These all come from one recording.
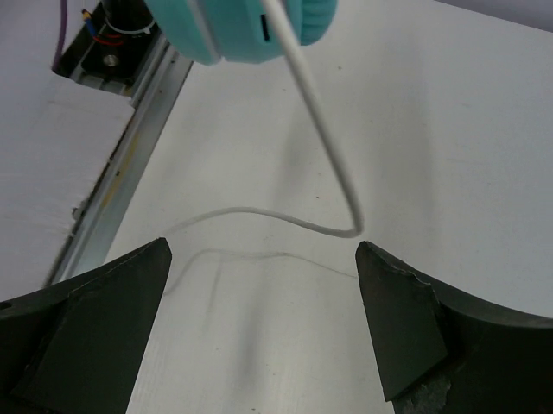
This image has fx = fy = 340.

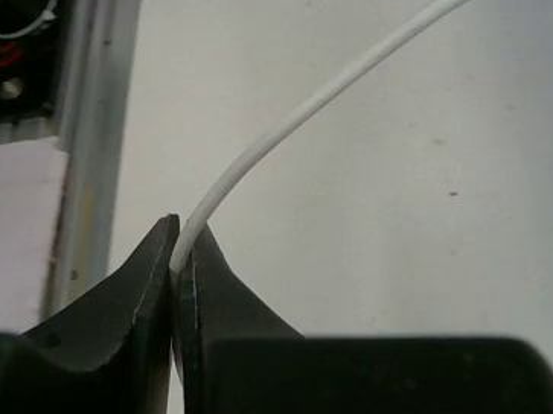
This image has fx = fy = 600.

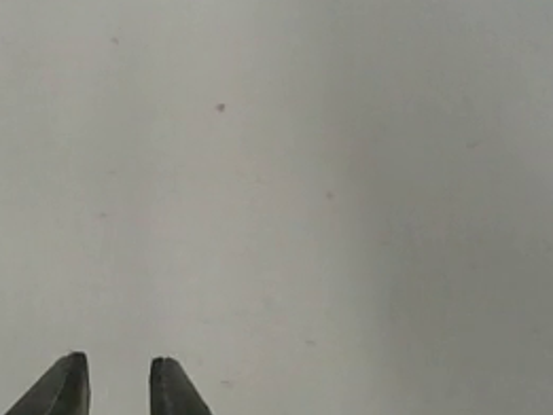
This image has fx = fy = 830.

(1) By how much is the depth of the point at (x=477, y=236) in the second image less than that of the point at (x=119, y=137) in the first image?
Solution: 80 mm
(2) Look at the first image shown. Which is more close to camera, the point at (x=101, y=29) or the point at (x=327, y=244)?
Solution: the point at (x=327, y=244)
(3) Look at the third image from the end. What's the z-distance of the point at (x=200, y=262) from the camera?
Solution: 356 mm
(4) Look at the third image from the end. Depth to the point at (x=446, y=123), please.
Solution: 497 mm
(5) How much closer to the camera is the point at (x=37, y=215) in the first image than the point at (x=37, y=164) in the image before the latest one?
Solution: 63 mm
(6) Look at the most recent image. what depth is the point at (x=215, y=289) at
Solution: 437 mm
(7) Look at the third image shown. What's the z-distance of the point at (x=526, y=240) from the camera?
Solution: 429 mm
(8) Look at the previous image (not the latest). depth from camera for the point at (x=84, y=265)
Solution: 377 mm
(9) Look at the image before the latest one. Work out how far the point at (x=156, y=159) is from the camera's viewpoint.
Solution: 392 mm
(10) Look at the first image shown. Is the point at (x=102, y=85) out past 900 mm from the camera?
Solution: no
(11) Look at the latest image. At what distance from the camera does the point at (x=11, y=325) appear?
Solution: 440 mm
